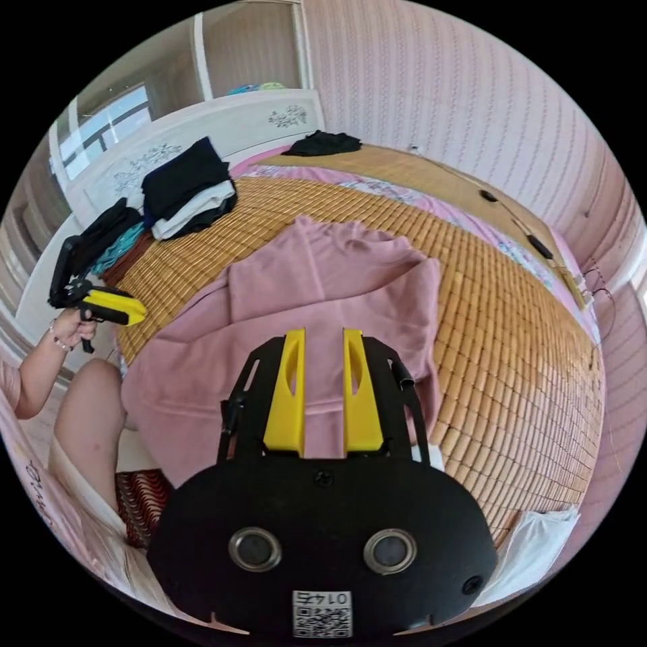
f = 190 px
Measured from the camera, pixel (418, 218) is 51 centimetres away.
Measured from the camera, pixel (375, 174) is 72 centimetres away.
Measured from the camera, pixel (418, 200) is 58 centimetres away.
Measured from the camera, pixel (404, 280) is 33 centimetres away.
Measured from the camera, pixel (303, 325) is 30 centimetres away.
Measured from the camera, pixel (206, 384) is 26 centimetres away.
